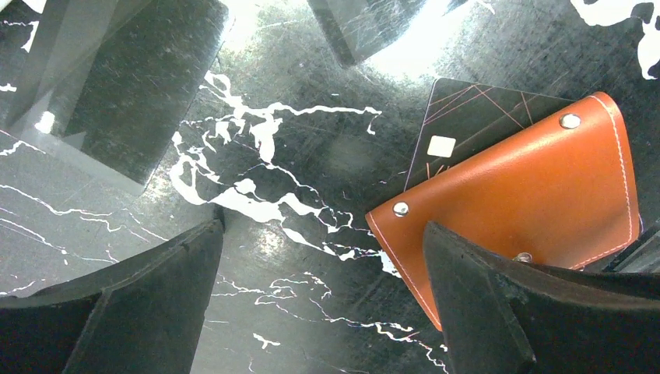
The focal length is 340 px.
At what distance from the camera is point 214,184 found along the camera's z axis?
14.3cm

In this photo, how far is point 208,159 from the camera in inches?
5.45

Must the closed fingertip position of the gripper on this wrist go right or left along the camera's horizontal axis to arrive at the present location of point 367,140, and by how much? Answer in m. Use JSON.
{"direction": "right", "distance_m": 0.021}

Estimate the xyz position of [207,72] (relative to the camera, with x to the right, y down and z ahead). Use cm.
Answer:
(-4.3, -4.4, 12.4)

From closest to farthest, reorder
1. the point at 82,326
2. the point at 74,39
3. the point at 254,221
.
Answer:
the point at 82,326, the point at 74,39, the point at 254,221

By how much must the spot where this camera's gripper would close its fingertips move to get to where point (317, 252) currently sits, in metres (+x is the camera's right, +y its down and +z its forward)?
(-0.001, 0.012, 0.013)

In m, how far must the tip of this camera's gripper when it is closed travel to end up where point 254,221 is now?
0.030

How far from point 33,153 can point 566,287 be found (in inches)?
7.20

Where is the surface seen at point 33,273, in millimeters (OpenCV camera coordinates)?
(-134, 38, 153)

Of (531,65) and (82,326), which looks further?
(531,65)

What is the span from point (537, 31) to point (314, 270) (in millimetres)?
139

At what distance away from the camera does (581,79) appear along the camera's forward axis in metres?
0.138

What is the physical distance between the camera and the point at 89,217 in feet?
0.474

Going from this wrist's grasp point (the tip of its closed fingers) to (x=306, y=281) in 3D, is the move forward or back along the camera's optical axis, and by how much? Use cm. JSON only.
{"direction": "forward", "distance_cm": 2.0}

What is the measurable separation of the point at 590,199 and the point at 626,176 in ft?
0.048

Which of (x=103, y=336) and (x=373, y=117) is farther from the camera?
(x=373, y=117)

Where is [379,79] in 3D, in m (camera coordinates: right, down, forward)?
(0.022, -0.043, 0.131)

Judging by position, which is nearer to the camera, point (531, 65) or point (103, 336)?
point (103, 336)

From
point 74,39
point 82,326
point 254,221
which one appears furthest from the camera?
point 254,221

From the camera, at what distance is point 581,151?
12.9cm

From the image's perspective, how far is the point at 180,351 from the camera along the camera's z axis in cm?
10.8

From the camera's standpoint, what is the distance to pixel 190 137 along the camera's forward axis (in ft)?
0.440

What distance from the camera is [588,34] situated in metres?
0.131

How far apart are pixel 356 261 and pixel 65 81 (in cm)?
14.1

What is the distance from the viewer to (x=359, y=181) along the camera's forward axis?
5.85 inches

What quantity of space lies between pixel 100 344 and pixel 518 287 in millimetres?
92

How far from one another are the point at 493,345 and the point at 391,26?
109 millimetres
